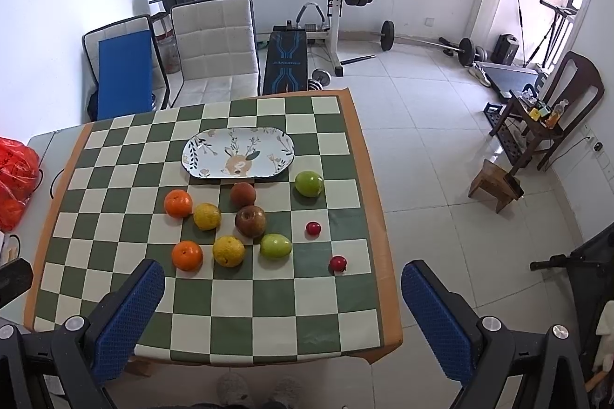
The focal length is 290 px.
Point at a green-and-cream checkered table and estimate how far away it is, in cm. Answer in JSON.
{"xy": [238, 311], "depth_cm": 48.7}
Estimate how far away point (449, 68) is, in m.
2.173
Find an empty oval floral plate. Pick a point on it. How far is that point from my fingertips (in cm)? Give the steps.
Where the fingertips would meet: pixel (284, 258), depth ≈ 12.9 cm
Empty oval floral plate: pixel (239, 152), depth ≈ 69.0 cm
Forward = object depth - fingertip depth = 69.0 - 12.9 = 56.1 cm
Right of the fingertips ≈ -10.4 cm
Down from the fingertips ≈ -10.1 cm
Distance = √(forward² + right² + down²) = √(56.1² + (-10.4)² + (-10.1)²) = 57.9 cm
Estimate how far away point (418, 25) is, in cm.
221.0
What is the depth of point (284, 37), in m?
1.989
